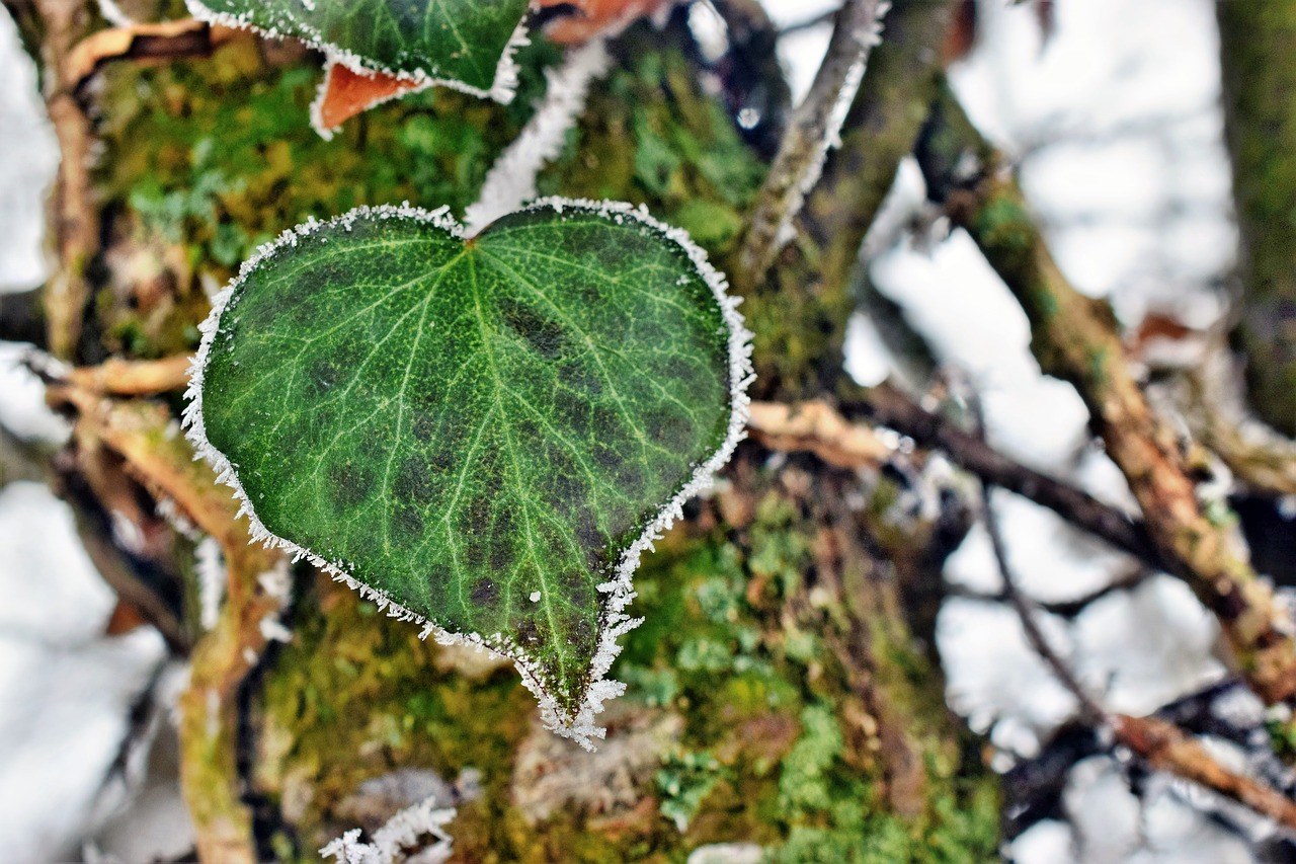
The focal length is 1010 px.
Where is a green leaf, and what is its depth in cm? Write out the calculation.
Position in the image: (477, 418)
Opposite edges: (197, 360), (714, 469)
Span in pixels = sqrt((714 - 197)**2 + (469 - 360)**2) = 528 px
Real span ~ 6.0 cm
Depth = focal length * real span / span in pixels = 1010 * 6.0 / 528 = 11.5 cm
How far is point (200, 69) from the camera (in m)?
0.162
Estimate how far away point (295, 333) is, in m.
0.115
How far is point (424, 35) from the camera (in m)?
0.126
